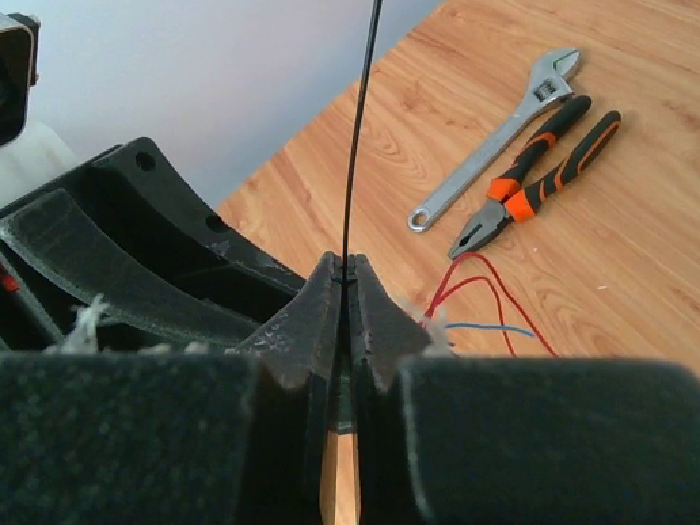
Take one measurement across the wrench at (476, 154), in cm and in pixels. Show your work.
Actual span ≈ 24.3 cm
Edges: (408, 223), (578, 53)
Span in pixels = √((578 - 408)² + (223 - 53)²) = 240 px
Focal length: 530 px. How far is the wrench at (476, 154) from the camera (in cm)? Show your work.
Distance from the camera = focal length × actual span / span in pixels = 530 × 24.3 / 240 = 53.7 cm
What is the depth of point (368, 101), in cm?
68.1
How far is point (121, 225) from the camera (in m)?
0.169
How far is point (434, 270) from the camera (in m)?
0.503
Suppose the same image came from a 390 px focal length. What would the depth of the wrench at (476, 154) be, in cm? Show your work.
Distance from the camera = focal length × actual span / span in pixels = 390 × 24.3 / 240 = 39.5 cm
